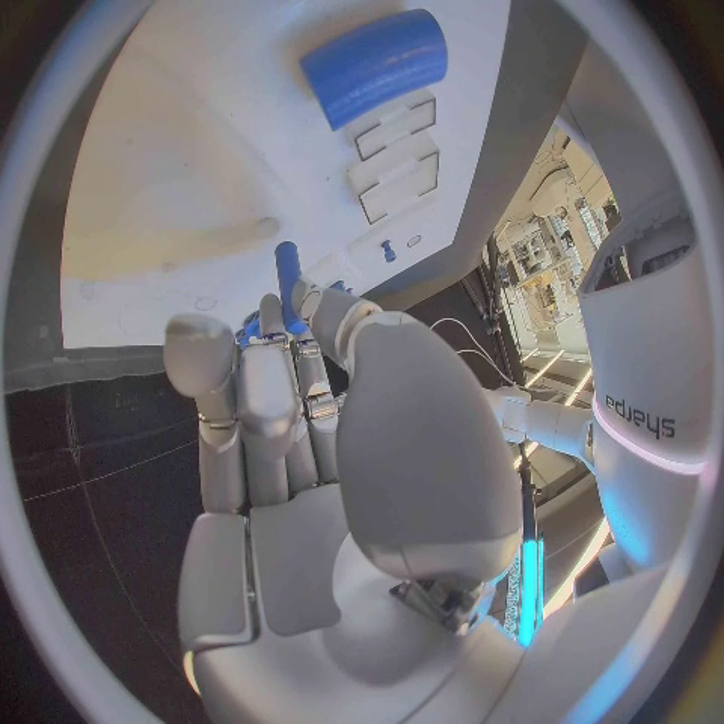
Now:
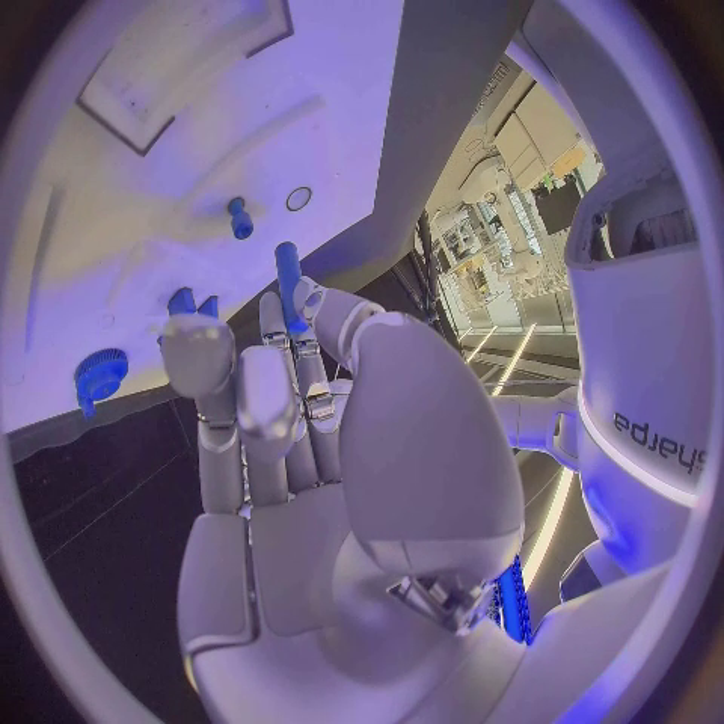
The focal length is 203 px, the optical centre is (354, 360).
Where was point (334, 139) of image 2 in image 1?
[434, 211]
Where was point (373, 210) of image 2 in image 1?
[451, 242]
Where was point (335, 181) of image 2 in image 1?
[431, 230]
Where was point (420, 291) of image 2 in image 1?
[484, 303]
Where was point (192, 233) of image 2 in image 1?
[355, 253]
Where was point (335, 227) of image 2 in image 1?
[425, 253]
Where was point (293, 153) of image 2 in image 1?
[413, 219]
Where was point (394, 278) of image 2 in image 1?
[462, 289]
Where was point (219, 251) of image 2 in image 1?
[362, 263]
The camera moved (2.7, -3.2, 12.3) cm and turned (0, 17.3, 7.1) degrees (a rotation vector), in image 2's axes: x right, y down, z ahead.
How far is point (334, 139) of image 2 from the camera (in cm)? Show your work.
In image 1: (434, 211)
Lens distortion: too large to triangulate
Depth ≈ 10.9 cm
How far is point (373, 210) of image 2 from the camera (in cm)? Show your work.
In image 1: (451, 242)
Lens distortion: too large to triangulate
Depth ≈ 24.0 cm
